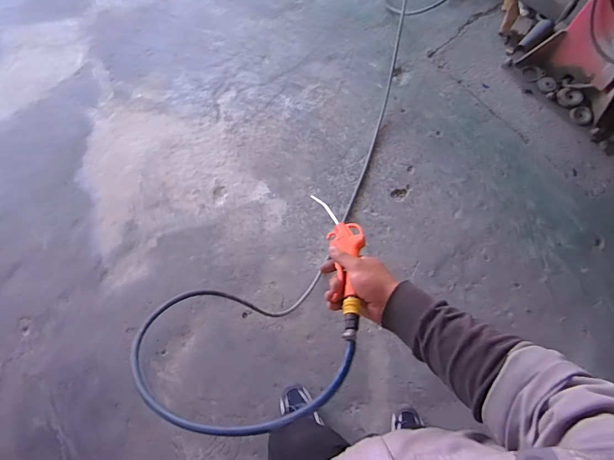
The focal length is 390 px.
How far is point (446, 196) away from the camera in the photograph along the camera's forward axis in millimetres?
1597

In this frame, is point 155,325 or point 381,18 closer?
point 155,325

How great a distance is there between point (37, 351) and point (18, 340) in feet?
0.306

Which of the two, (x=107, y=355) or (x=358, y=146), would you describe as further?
(x=358, y=146)

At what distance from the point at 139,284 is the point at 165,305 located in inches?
28.89

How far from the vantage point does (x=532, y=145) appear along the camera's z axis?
5.352ft

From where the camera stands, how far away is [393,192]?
5.246ft

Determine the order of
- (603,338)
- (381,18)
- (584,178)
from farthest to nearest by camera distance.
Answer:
(381,18)
(584,178)
(603,338)

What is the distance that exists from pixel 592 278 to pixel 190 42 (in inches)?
77.42

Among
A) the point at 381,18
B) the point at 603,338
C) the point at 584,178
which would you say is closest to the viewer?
the point at 603,338

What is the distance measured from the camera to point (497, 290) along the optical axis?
146.8 centimetres

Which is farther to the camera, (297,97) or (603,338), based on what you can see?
(297,97)

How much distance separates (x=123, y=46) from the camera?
73.39 inches

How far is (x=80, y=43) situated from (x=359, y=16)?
1322 mm

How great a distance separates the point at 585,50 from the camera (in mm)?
1539

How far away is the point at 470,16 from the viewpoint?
1.865 metres

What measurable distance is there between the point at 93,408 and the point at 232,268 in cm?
68.8

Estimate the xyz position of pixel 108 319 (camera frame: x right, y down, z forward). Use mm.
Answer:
(-752, 338, 1489)

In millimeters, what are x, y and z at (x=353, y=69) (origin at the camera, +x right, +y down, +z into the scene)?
(212, -730, 1784)

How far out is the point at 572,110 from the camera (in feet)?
5.454

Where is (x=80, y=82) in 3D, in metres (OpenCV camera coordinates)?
(-1.037, -0.676, 1.799)

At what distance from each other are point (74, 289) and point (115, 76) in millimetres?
986

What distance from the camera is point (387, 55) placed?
5.830ft
